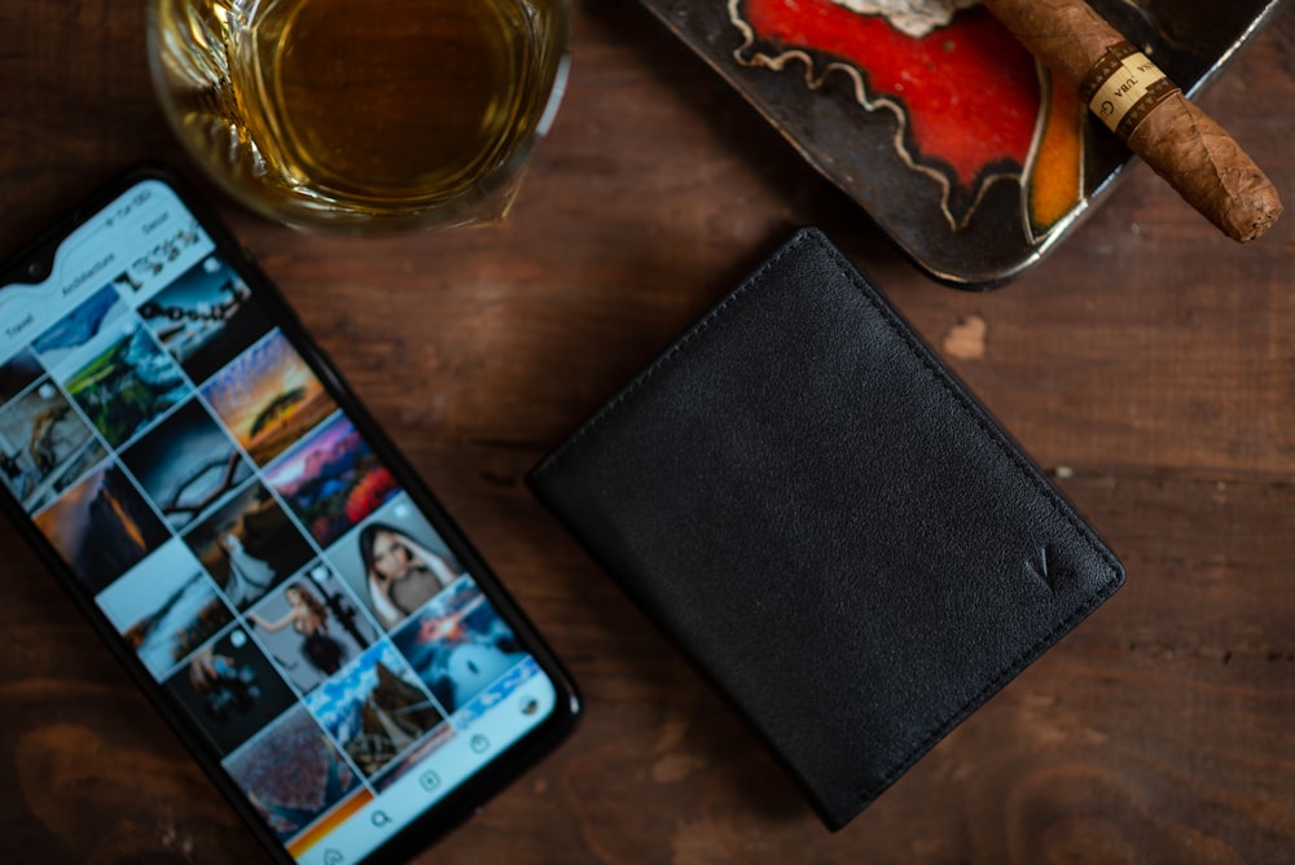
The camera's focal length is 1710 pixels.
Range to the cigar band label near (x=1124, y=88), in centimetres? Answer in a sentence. The distance between the lens and the cigar band label near (x=1124, y=88) is 38.1 cm.
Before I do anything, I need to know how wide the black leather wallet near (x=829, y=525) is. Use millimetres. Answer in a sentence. The black leather wallet near (x=829, y=525) is approximately 88 mm in width.
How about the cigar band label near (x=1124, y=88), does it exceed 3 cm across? no
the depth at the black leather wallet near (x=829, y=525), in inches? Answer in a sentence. The camera is separated from the black leather wallet near (x=829, y=525) by 15.5 in.
